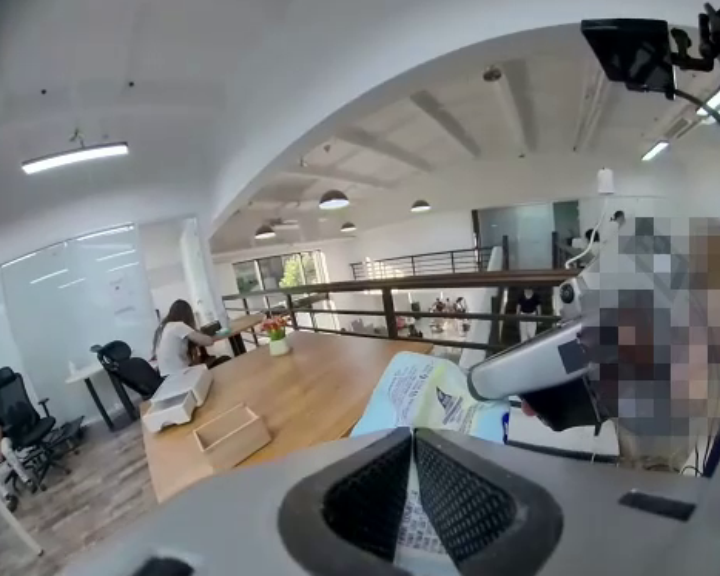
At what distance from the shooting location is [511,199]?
15.642 feet

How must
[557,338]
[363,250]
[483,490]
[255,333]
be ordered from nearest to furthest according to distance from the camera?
1. [483,490]
2. [557,338]
3. [255,333]
4. [363,250]

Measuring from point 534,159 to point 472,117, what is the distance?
211.8 centimetres

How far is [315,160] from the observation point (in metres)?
4.710

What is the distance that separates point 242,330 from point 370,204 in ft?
18.853

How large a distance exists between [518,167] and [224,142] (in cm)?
586.0

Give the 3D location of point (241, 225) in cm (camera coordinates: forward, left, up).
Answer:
(607.7, 317.3, 167.6)

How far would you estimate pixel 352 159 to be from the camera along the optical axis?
492.3cm

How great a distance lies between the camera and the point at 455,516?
5.9 centimetres

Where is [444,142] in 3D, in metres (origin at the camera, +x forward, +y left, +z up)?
(4.514, -1.711, 3.262)

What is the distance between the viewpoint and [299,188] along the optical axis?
5.897m

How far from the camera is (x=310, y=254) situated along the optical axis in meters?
7.456

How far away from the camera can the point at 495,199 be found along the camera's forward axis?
498.7 cm

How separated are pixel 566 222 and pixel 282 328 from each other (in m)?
6.288

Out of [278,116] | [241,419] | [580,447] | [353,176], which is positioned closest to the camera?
[241,419]

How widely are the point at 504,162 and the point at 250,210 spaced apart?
259.12 inches

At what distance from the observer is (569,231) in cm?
410.6

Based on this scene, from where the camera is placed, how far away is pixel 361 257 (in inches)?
297.54

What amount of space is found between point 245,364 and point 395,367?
117.6cm

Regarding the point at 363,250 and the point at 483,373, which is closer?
the point at 483,373

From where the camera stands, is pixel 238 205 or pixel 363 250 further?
pixel 363 250

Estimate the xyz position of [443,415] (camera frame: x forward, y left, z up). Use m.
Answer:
(0.123, -0.049, -0.078)

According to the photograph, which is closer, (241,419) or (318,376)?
(241,419)
